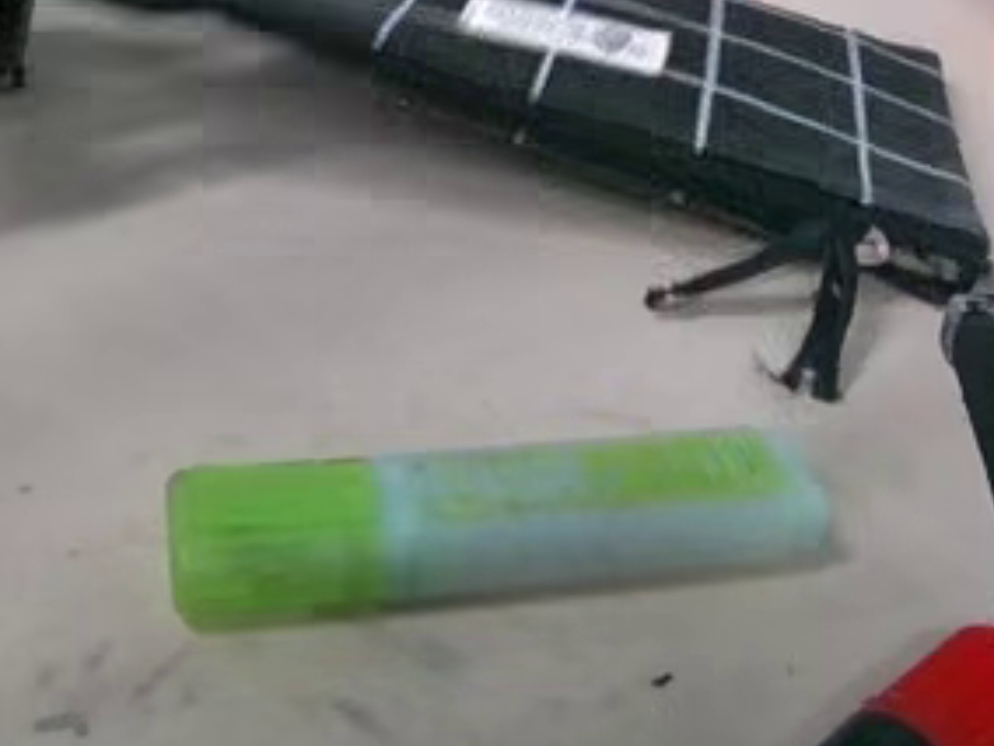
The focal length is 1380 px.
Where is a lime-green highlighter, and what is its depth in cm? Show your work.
Pixel: (365, 534)
Edge pixels: (173, 551), (826, 506)
Apparent size = √((826 − 173)² + (551 − 506)²) = 655 px
Actual size ≈ 11.3 cm
Depth = focal length × actual size / apparent size = 1380 × 11.3 / 655 = 23.8 cm
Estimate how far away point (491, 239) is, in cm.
33.0
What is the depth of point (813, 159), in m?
0.325
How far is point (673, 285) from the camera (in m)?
0.306
